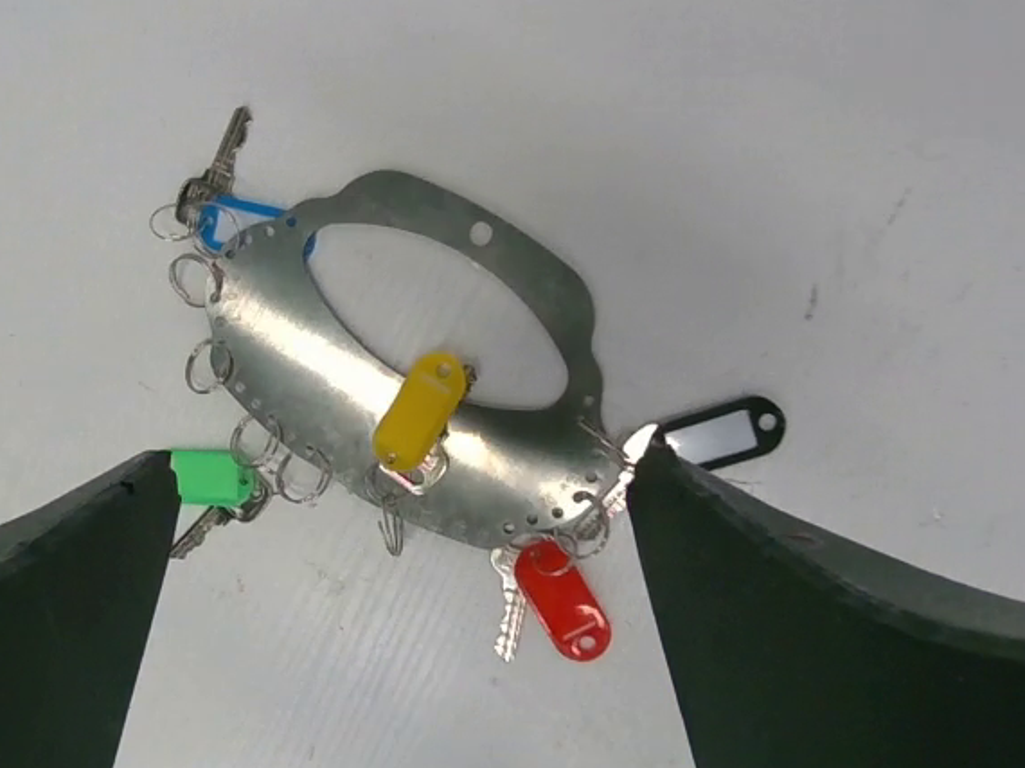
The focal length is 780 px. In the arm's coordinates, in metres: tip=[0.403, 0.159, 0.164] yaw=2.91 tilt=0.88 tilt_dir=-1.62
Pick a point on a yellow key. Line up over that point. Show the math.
Yellow key: pixel (432, 392)
Spot straight below the gripper: (490, 409)
Error right in the image: about -0.021 m
Error up in the image: about 0.006 m
Image right, in the arm's axes = (cos(yaw), sin(yaw)) = (cos(2.91), sin(2.91)) = (-0.973, 0.230)
Image up, in the arm's axes = (-sin(yaw), cos(yaw)) = (-0.230, -0.973)
Move = error right * image right + error up * image up = -0.021 * (-0.973, 0.230) + 0.006 * (-0.230, -0.973) = (0.019, -0.011) m
New position = tip + move = (0.403, 0.159) + (0.019, -0.011) = (0.422, 0.148) m
Length of the move = sqrt(0.019^2 + (-0.011)^2) = 0.022 m
Already lined up (within 0.02 m)? 0.022 >= 0.02, so no
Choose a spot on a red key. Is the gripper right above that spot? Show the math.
Red key: pixel (549, 576)
Spot straight below the gripper: (490, 409)
Error right in the image: about 0.023 m
Error up in the image: about -0.062 m
Image right, in the arm's axes = (cos(yaw), sin(yaw)) = (cos(2.91), sin(2.91)) = (-0.973, 0.230)
Image up, in the arm's axes = (-sin(yaw), cos(yaw)) = (-0.230, -0.973)
Move = error right * image right + error up * image up = 0.023 * (-0.973, 0.230) + (-0.062) * (-0.230, -0.973) = (-0.008, 0.066) m
New position = tip + move = (0.403, 0.159) + (-0.008, 0.066) = (0.395, 0.225) m
Length of the move = sqrt((-0.008)^2 + 0.066^2) = 0.066 m
Lined up (within 0.02 m)? 0.066 >= 0.02, so no
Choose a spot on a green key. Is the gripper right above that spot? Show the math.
Green key: pixel (214, 482)
Spot straight below the gripper: (490, 409)
Error right in the image: about -0.113 m
Error up in the image: about -0.032 m
Image right, in the arm's axes = (cos(yaw), sin(yaw)) = (cos(2.91), sin(2.91)) = (-0.973, 0.230)
Image up, in the arm's axes = (-sin(yaw), cos(yaw)) = (-0.230, -0.973)
Move = error right * image right + error up * image up = -0.113 * (-0.973, 0.230) + (-0.032) * (-0.230, -0.973) = (0.117, 0.005) m
New position = tip + move = (0.403, 0.159) + (0.117, 0.005) = (0.520, 0.164) m
Length of the move = sqrt(0.117^2 + 0.005^2) = 0.117 m
Lined up (within 0.02 m)? 0.117 >= 0.02, so no
